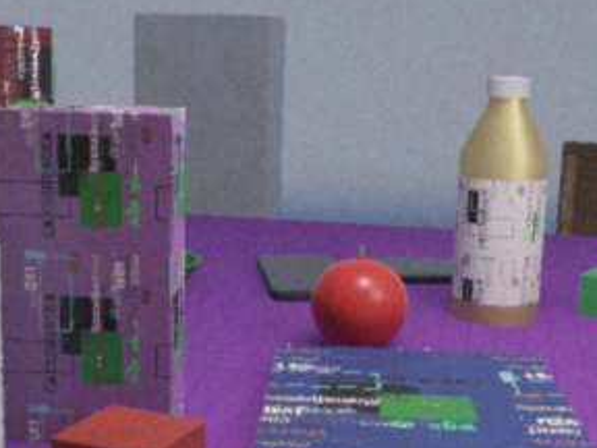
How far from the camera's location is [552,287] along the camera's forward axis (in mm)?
896

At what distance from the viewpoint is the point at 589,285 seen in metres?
0.796

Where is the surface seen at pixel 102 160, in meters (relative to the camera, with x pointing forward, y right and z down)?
(0.494, -0.088, -0.028)

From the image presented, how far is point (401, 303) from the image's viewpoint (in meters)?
0.676

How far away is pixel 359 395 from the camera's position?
0.566 meters

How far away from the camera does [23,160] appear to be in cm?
49.5

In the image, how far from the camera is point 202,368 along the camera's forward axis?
644 mm

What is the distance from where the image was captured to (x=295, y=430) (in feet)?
1.676

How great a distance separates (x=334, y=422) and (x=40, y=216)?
0.554ft

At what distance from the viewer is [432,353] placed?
2.127ft

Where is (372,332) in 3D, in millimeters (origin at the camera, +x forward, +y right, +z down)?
(668, 45, 66)
